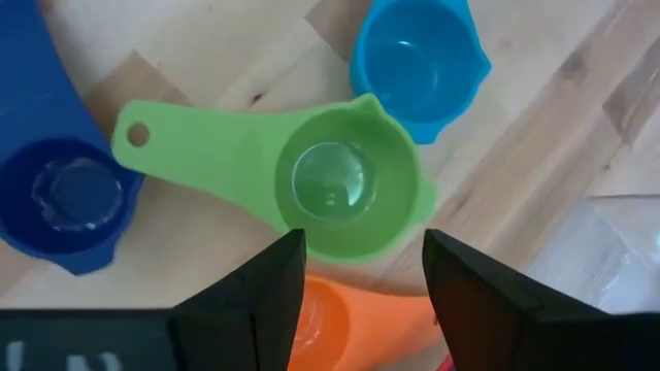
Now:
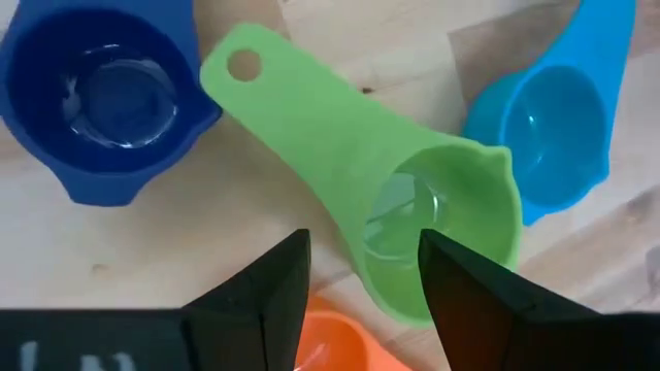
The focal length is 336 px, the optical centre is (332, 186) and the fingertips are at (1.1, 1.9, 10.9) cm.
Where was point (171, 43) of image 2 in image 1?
[85, 142]
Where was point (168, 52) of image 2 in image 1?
[87, 148]
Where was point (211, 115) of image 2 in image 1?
[137, 179]
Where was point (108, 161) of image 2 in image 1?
[86, 239]
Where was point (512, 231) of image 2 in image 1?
[410, 153]
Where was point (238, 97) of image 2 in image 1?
[146, 159]
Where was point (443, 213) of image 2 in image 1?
[362, 157]
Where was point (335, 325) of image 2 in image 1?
[318, 286]
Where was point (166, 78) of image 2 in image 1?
[98, 164]
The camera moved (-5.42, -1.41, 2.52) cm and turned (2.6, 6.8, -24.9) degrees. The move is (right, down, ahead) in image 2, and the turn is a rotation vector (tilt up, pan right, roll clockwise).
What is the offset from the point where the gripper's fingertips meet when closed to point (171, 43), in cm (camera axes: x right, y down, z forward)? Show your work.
Match in image 1: (85, 142)
Lens distortion: small
With the camera's turn undone = (85, 142) rotated by (-2.6, -6.8, 24.9) degrees = (66, 37)
Disparity in x = 66 - 171 = -105 px
Pixels from centre = 66 - 332 = -266 px
Depth = (focal length * move right - pixels from centre * move ahead) / disparity = (336 * (-5.42) - (-266) * 2.52) / (-105) = (-1821.12 - (-670.32)) / (-105) = -1150.8 / (-105) = 11.0 cm
Right of the camera = (x - centre x) * depth / focal length = (171 - 332) * 11.0 / 336 = -5.3 cm
Down from the camera = (y - centre y) * depth / focal length = (43 - 186) * 11.0 / 336 = -4.7 cm
From the fingertips = (right, down, depth) - fingertips = (-5.3, -4.7, 11.0) - (1.1, 1.9, 10.9) = (-6.4, -6.6, 0.1) cm
Between the fingers? no
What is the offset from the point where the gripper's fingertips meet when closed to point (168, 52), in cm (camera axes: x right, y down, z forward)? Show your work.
Match in image 1: (87, 148)
Lens distortion: small
With the camera's turn undone = (87, 148) rotated by (-2.6, -6.8, 24.9) degrees = (65, 43)
Disparity in x = 65 - 168 = -103 px
Pixels from centre = 65 - 332 = -267 px
Depth = (focal length * move right - pixels from centre * move ahead) / disparity = (336 * (-5.42) - (-267) * 2.52) / (-103) = (-1821.12 - (-672.84)) / (-103) = -1148.28 / (-103) = 11.1 cm
Right of the camera = (x - centre x) * depth / focal length = (168 - 332) * 11.1 / 336 = -5.4 cm
Down from the camera = (y - centre y) * depth / focal length = (52 - 186) * 11.1 / 336 = -4.4 cm
From the fingertips = (right, down, depth) - fingertips = (-5.4, -4.4, 11.1) - (1.1, 1.9, 10.9) = (-6.5, -6.3, 0.2) cm
Between the fingers? no
